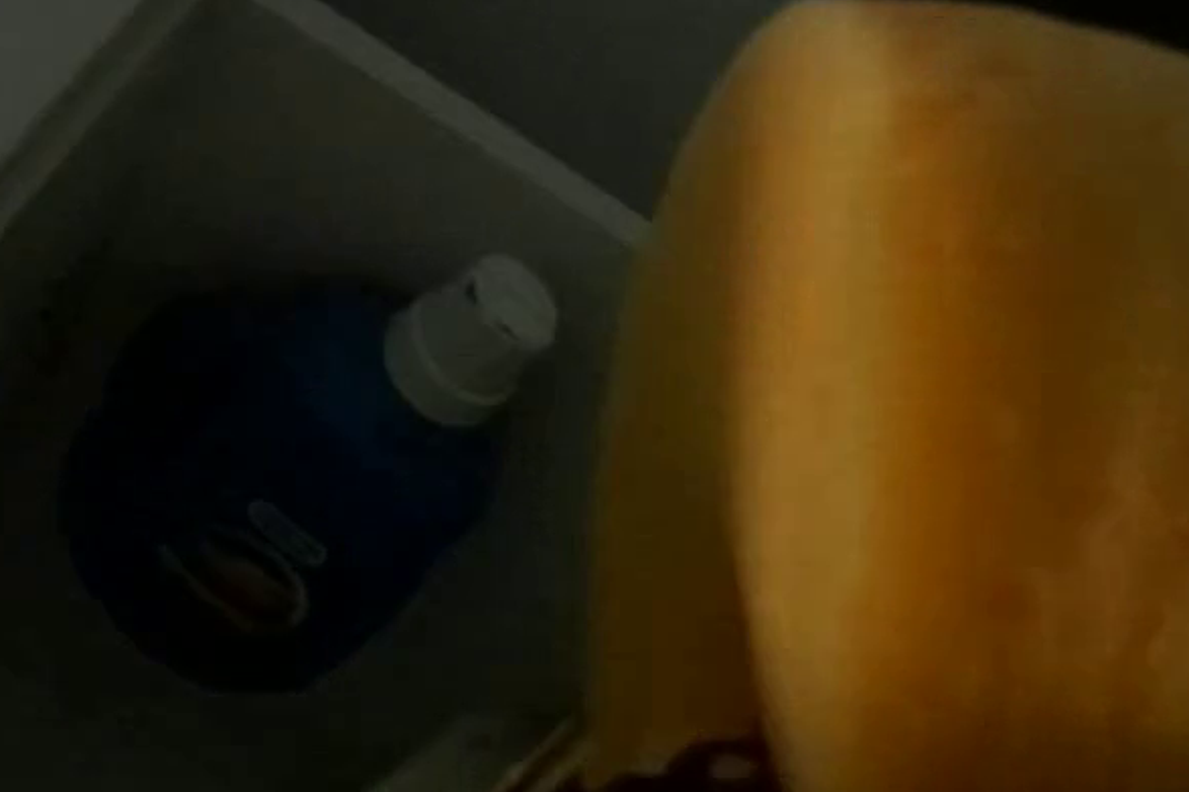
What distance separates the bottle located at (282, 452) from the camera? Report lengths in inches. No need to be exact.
11 in
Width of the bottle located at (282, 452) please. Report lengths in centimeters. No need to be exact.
8 cm
